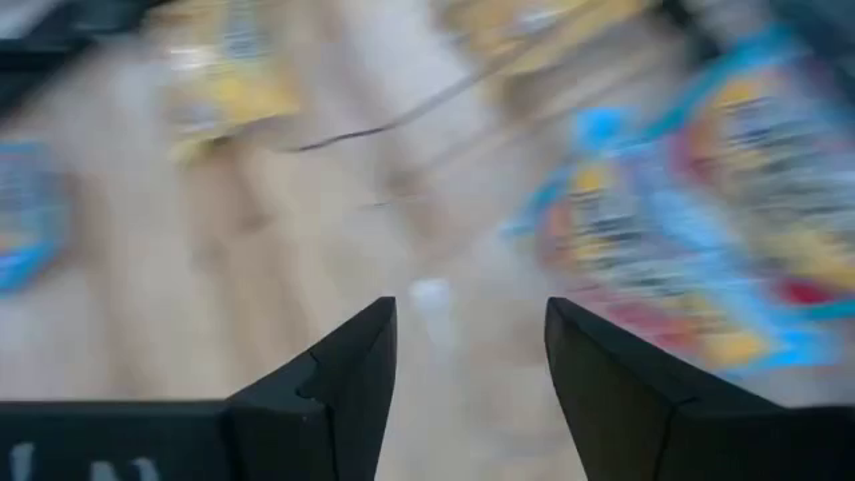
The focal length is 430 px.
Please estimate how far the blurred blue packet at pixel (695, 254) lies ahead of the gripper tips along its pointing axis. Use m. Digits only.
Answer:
0.082
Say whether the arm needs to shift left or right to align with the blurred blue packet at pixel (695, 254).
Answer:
right
